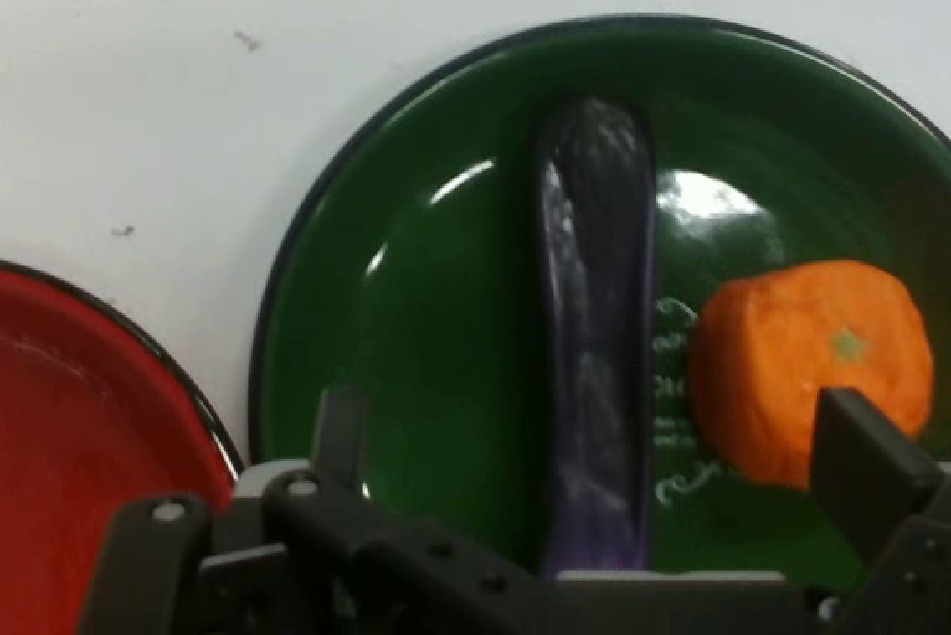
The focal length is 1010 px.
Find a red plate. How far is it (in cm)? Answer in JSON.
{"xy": [34, 413], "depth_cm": 31.6}
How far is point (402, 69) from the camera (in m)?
0.34
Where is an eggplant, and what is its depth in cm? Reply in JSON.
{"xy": [595, 153], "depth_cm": 29.5}
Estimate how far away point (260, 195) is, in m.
0.33
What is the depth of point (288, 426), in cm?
29.6
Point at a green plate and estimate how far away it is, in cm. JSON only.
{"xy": [406, 292], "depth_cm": 31.7}
